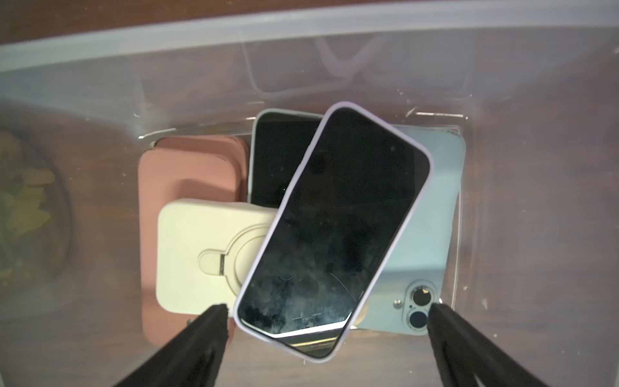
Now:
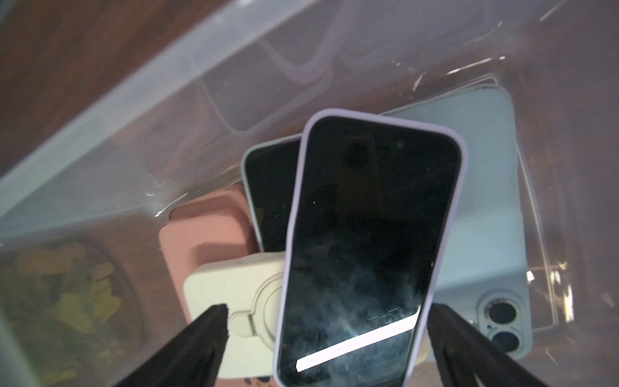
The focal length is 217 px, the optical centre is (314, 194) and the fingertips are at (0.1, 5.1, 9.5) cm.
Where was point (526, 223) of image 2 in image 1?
[452, 236]
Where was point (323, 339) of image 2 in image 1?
[289, 285]
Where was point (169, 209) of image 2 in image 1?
[154, 136]
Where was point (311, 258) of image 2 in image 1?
[301, 214]
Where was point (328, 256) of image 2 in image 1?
[315, 216]
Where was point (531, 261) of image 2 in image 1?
[448, 264]
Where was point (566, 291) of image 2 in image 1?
[463, 291]
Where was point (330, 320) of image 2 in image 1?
[300, 270]
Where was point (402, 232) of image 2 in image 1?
[376, 213]
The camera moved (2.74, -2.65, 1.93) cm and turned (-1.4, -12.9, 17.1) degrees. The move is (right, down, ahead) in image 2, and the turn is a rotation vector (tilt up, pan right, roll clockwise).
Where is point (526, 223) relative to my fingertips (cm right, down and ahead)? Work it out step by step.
Match in image 1: (452, 236)
Lens distortion: small
Without the rotation = (452, 236) rotated by (1.4, 12.9, -17.1) degrees = (540, 179)
Shift in y = 179 − 223 = -44 px
Pixels from centre = 179 − 194 = -15 px
Depth = (focal length × move down − pixels from centre × move ahead) / shift = (217 × (-2.65) − (-15) × 1.93) / (-44) = (-575.05 − (-28.95)) / (-44) = -546.1 / (-44) = 12.4 cm
Right of the camera ≈ 12.2 cm
Down from the camera ≈ 1.5 cm
From the fingertips = (right, down, depth) − fingertips = (12.2, 1.5, 12.4) − (0.1, 5.1, 9.5) = (12.1, -3.6, 2.9) cm
If I closed now, would that point be between the fingertips? no
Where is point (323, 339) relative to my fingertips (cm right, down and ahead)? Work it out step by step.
Match in image 1: (289, 285)
Lens distortion: small
Without the rotation = (289, 285) rotated by (1.4, 12.9, -17.1) degrees = (365, 276)
Shift in y = 276 − 339 = -63 px
Pixels from centre = 276 − 194 = 82 px
Depth = (focal length × move down − pixels from centre × move ahead) / shift = (217 × (-2.65) − 82 × 1.93) / (-63) = (-575.05 − 158.26) / (-63) = -733.31 / (-63) = 11.6 cm
Right of the camera ≈ 0.5 cm
Down from the camera ≈ 7.3 cm
From the fingertips = (right, down, depth) − fingertips = (0.5, 7.3, 11.6) − (0.1, 5.1, 9.5) = (0.4, 2.2, 2.1) cm
If I closed now, would that point be between the fingertips? no
